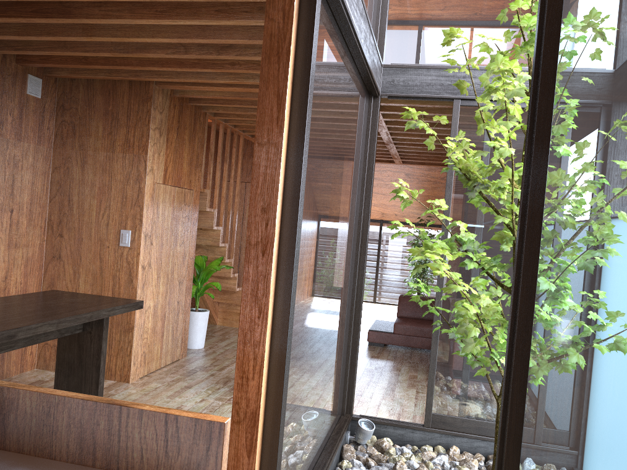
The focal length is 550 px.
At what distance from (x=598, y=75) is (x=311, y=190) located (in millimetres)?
1151

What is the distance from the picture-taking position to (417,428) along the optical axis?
3.77 meters

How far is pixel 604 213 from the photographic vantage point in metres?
1.64

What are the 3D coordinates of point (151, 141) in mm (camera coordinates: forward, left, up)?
(4220, 1241, 719)

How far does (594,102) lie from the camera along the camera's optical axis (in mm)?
1644

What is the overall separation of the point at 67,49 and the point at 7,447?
9.95 feet

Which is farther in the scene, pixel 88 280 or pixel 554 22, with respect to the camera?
pixel 88 280

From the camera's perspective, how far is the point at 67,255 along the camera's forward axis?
4341 mm

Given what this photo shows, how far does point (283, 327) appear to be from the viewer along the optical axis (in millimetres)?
1871

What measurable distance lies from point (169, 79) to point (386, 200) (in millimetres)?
6072

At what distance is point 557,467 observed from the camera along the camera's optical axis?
1.66 meters

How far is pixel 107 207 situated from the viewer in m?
4.27

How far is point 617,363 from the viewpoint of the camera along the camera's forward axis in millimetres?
1626

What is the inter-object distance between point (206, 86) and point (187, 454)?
347 centimetres

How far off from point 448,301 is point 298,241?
2139mm

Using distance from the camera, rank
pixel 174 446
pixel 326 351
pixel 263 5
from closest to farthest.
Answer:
pixel 174 446 → pixel 263 5 → pixel 326 351

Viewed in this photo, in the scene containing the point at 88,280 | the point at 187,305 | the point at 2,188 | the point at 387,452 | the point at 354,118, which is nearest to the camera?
the point at 354,118

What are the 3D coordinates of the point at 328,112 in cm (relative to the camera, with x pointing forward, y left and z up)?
(252, -7, 57)

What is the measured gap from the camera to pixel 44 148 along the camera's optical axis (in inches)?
169

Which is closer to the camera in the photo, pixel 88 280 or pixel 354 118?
pixel 354 118

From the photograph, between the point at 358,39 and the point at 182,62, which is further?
the point at 182,62

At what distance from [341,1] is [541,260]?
137cm

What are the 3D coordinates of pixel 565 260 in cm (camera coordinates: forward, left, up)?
(166, -77, -8)
